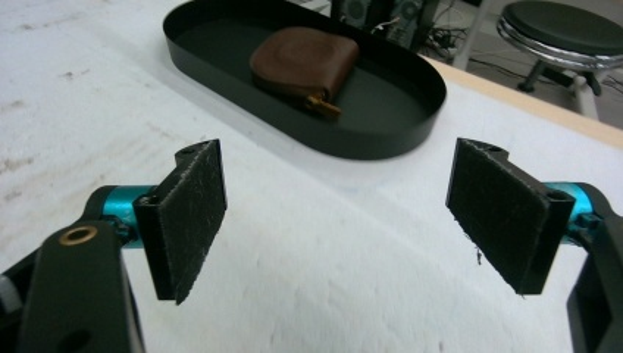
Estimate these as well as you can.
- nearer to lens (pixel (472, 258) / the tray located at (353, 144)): pixel (472, 258)
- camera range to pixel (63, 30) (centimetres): 35.1
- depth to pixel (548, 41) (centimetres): 76.3
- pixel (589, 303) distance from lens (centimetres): 6.5
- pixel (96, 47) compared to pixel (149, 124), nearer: pixel (149, 124)
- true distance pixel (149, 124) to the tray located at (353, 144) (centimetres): 16.5
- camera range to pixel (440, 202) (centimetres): 22.7
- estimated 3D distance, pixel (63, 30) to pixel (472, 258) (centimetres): 45.6
